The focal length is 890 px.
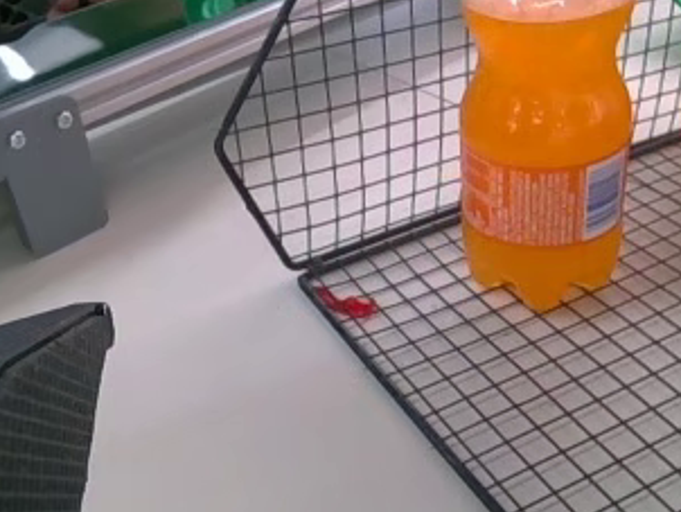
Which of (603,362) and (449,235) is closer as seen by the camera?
(603,362)

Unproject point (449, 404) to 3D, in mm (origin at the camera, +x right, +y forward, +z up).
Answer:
(38, 311, -52)

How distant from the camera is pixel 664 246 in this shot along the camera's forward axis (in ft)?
1.233

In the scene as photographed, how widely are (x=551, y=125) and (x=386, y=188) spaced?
14.5 cm

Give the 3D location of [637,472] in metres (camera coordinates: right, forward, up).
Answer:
(0.094, 0.281, -0.069)

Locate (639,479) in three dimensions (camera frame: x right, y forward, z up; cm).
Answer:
(9.3, 27.6, -7.0)

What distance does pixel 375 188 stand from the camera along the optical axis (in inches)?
17.41

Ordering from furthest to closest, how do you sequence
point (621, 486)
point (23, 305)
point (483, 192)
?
point (23, 305) > point (483, 192) > point (621, 486)

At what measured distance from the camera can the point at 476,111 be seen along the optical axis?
12.52 inches

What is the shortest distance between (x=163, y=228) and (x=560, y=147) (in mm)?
207

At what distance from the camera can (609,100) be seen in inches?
11.96

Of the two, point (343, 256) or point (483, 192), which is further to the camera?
point (343, 256)

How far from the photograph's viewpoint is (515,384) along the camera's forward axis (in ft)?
1.044

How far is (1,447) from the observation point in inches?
2.77

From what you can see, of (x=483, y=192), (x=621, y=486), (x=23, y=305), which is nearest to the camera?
(x=621, y=486)

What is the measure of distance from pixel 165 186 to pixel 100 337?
1.254ft

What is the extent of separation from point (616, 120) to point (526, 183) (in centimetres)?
3.7

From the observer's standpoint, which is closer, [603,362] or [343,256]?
[603,362]

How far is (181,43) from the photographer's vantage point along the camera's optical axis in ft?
1.486

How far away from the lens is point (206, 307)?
1.230ft

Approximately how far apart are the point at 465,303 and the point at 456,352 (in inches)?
1.23

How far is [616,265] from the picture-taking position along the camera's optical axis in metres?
0.370

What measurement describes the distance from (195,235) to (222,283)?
4.4 centimetres
